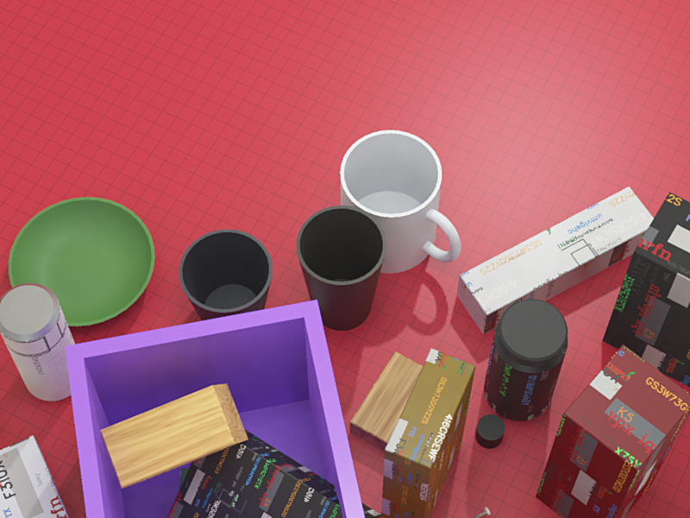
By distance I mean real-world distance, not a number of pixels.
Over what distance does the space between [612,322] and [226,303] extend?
1.143 feet

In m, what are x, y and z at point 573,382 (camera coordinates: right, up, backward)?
(0.204, -0.110, -1.322)

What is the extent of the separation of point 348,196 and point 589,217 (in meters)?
0.230

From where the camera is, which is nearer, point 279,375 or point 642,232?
point 279,375

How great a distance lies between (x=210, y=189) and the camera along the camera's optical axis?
4.650 feet

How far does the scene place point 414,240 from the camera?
4.363 ft

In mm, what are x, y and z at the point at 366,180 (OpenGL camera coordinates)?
(20, 73, -1383)

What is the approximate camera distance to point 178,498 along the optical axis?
1.196 metres

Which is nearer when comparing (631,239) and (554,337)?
(554,337)

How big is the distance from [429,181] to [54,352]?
37.2cm

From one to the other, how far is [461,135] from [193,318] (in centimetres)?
32.0

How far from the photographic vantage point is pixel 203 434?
3.709 feet

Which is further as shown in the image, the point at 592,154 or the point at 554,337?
the point at 592,154

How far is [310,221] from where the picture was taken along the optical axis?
1270 mm

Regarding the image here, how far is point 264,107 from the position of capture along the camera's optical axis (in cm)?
146.1

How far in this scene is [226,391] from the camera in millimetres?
1172

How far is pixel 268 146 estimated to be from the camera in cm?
144.0
